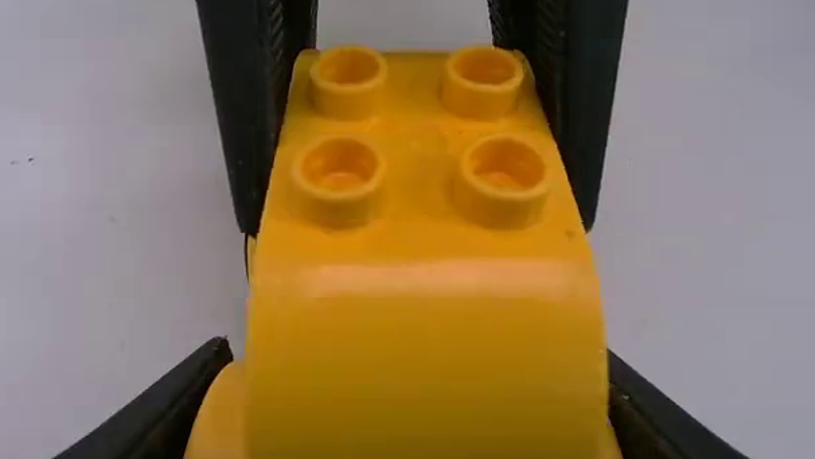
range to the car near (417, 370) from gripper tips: 0.049 m
